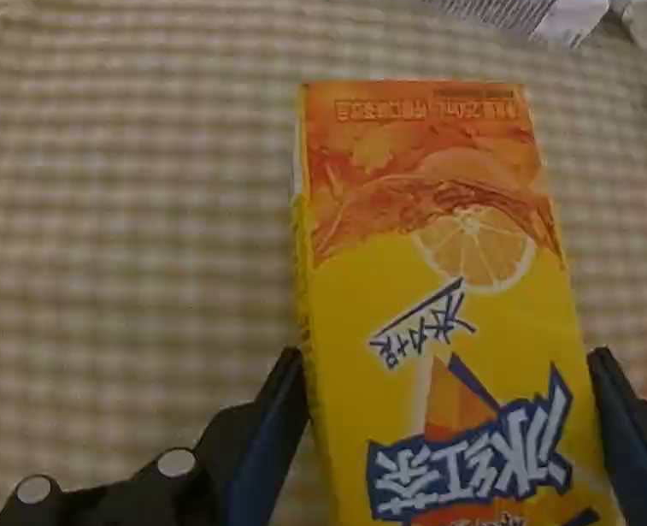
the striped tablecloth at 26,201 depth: 152 mm
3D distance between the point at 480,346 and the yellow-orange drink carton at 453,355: 6 mm
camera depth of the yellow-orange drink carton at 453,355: 97 mm
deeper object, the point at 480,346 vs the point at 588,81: The point at 588,81
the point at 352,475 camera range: 90 mm
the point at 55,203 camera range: 153 mm
